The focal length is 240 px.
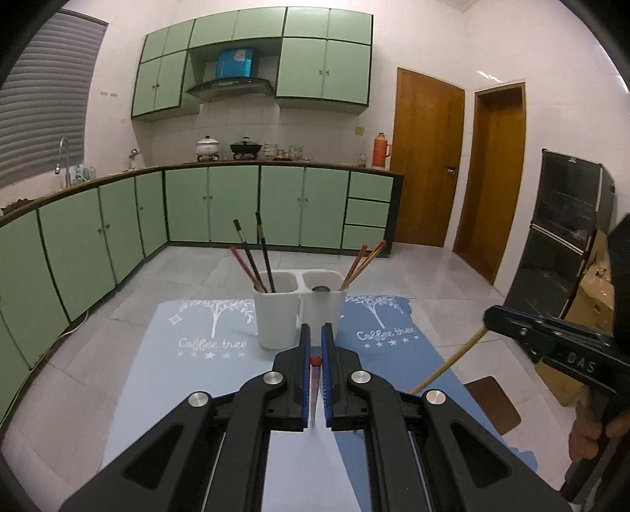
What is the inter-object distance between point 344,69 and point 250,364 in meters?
2.181

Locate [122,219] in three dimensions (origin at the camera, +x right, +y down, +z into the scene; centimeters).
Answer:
(-137.0, -34.7, 129.0)

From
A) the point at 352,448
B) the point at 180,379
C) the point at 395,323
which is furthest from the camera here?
the point at 395,323

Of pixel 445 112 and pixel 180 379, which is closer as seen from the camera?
pixel 180 379

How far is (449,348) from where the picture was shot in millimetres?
1118

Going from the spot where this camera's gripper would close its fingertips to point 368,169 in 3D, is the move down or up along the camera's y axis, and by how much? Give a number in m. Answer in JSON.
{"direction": "up", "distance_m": 0.837}

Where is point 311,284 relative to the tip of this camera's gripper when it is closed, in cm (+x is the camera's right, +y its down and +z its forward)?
(-0.6, -0.6, 28.3)

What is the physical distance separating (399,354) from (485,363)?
1020mm

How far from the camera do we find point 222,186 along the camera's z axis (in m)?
1.859

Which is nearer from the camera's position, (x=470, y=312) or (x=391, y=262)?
(x=470, y=312)

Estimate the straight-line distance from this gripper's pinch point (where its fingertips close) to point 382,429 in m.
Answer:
0.079

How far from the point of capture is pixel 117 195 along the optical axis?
1.192 m

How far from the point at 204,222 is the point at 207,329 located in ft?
6.000

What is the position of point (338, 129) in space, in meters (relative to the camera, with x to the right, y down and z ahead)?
(0.238, -1.391, 2.142)

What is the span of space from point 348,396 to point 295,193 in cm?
195.8

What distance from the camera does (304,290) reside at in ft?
1.197

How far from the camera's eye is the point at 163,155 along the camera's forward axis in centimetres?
214.2

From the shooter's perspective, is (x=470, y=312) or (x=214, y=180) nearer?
(x=470, y=312)

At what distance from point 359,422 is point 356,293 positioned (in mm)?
1552

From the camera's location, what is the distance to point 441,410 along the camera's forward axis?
5.7cm

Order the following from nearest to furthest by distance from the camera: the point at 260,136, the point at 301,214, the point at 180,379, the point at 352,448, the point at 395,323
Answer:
the point at 352,448, the point at 180,379, the point at 395,323, the point at 301,214, the point at 260,136

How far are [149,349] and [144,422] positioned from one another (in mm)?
157

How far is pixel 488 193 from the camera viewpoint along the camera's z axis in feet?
6.720

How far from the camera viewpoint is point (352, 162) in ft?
7.506

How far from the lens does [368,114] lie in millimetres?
2064

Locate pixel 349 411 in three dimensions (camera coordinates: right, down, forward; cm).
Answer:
(1.1, 4.5, 6.6)

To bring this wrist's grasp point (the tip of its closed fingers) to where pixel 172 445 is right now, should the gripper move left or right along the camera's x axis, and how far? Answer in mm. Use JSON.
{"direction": "left", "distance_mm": 43}
